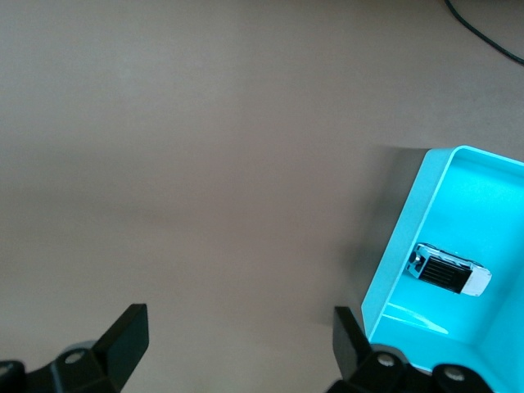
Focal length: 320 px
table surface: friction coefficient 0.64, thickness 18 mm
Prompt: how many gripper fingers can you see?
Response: two

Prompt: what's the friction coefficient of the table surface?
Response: 0.64

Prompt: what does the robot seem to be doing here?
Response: putting away or picking up a toy car

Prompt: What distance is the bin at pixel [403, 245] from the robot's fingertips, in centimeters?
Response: 34.1

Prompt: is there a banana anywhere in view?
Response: no, there's no banana in view.

